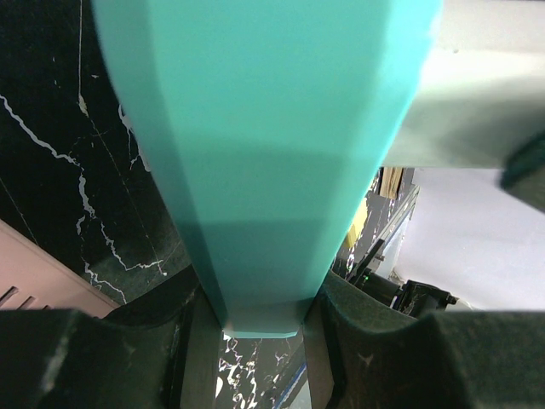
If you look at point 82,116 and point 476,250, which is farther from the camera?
point 476,250

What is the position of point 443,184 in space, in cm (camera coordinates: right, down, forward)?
(36.2, -4.6, 67.9)

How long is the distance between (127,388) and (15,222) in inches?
3.46

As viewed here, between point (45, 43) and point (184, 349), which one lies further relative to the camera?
point (45, 43)

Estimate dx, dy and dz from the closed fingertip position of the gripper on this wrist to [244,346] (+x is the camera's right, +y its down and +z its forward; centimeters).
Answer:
(-1.7, 10.1, 13.8)

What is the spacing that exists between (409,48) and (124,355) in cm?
5.5

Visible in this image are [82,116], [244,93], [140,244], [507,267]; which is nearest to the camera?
[244,93]

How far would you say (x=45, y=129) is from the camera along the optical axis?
107mm

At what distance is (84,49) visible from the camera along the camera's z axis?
108mm

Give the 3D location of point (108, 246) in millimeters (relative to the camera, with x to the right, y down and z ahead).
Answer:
(-67, 17, 142)

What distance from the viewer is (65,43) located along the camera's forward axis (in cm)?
10.3

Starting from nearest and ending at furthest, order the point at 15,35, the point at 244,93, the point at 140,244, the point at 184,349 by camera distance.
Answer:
1. the point at 244,93
2. the point at 184,349
3. the point at 15,35
4. the point at 140,244

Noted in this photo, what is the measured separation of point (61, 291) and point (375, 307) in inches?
3.55

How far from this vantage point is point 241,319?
110 mm

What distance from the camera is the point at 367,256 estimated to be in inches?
22.09

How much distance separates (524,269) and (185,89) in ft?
2.73

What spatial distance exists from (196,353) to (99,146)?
8.5 centimetres

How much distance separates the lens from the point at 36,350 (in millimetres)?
31

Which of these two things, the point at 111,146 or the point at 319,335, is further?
the point at 111,146

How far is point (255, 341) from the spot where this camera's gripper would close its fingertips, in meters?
0.18

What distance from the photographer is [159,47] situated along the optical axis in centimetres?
3.5

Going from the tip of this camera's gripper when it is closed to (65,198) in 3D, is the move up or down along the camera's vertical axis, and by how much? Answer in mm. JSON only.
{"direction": "up", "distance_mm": 22}

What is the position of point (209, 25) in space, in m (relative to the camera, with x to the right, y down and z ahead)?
(-0.006, -0.018, 0.033)

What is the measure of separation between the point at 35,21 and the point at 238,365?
27.5 cm

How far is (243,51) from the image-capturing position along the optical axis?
3.6 cm

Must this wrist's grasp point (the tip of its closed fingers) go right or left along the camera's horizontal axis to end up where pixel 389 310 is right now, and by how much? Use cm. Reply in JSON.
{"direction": "right", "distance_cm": 3.0}

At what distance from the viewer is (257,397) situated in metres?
0.36
